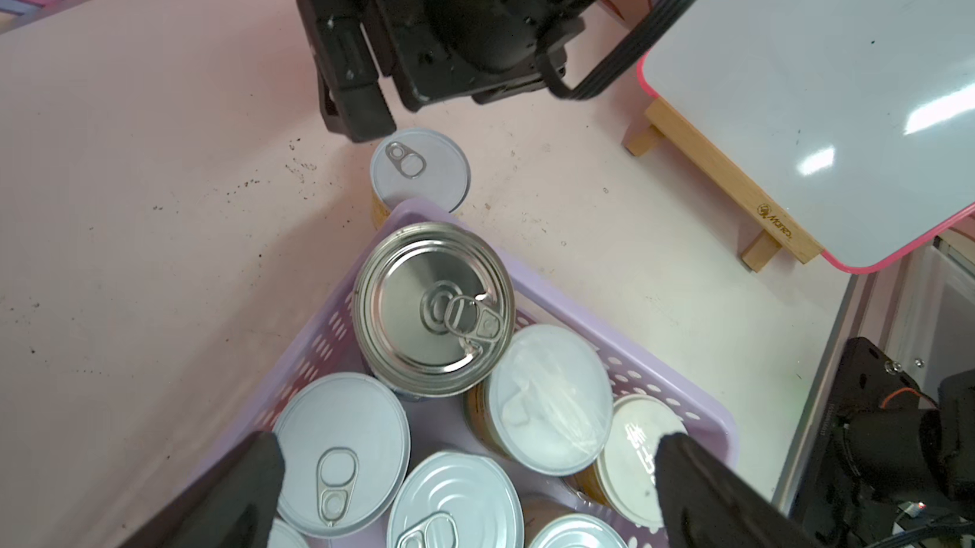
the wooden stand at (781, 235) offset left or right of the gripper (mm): 282 to the right
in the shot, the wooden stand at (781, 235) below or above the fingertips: above
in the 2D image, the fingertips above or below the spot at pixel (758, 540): above
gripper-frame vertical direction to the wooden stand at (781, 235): down
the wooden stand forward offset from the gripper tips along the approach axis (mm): 252
